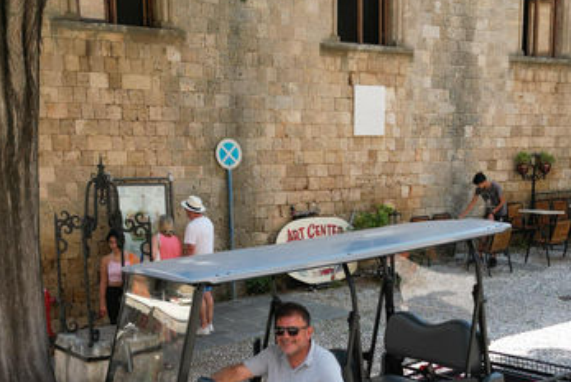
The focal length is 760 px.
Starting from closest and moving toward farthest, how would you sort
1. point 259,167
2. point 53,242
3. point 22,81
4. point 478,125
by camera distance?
point 22,81 → point 53,242 → point 259,167 → point 478,125

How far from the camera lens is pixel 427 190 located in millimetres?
13787

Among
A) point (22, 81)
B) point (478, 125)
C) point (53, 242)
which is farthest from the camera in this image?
point (478, 125)

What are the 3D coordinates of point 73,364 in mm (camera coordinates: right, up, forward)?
(-1897, -1559, 6773)

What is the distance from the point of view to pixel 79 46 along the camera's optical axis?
10.1 m

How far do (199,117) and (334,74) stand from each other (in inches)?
102

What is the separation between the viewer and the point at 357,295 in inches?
159

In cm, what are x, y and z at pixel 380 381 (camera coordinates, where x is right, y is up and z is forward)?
(61, -120, 470)

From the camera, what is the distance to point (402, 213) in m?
13.5

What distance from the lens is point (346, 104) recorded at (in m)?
12.7

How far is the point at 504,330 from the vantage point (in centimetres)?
883

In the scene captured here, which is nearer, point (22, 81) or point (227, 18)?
point (22, 81)

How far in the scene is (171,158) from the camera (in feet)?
35.8

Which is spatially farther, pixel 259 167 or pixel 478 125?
pixel 478 125

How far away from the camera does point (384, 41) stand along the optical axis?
44.1 ft

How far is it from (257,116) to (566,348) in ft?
19.3

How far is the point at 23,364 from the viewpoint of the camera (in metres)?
7.04

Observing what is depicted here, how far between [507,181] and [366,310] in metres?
11.1

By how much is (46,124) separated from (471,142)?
787 centimetres

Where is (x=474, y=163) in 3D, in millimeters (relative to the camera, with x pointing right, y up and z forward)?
(3599, 501, 14427)

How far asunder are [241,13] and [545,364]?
8.02 metres

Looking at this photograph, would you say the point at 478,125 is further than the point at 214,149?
Yes

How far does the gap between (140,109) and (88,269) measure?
100.0 inches
